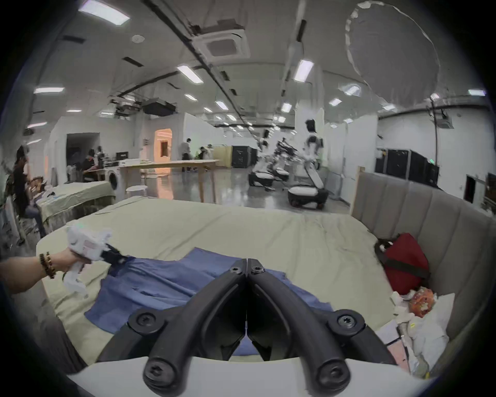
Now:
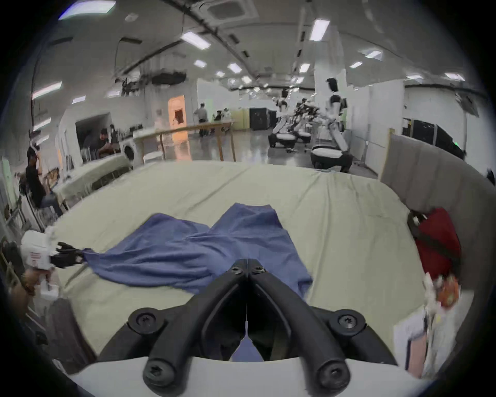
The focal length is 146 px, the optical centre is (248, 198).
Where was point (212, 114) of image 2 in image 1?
[196, 150]
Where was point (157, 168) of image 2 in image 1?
[140, 202]
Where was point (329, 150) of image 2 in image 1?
[305, 189]
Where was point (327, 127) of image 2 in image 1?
[304, 166]
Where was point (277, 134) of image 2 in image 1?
[256, 173]
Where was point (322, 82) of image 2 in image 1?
[302, 123]
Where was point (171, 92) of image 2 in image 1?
[160, 123]
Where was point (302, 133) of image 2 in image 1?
[281, 171]
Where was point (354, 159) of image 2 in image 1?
[330, 194]
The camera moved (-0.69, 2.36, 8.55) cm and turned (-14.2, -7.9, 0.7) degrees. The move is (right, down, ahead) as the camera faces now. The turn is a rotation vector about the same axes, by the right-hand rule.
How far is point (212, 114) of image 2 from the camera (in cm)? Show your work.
Same point in image 1: (196, 150)
Lens distortion: too large to triangulate
Estimated depth ≈ 650.8 cm
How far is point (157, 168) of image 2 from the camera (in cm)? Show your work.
Same point in image 1: (140, 202)
Lens distortion: too large to triangulate
Estimated depth ≈ 101.5 cm
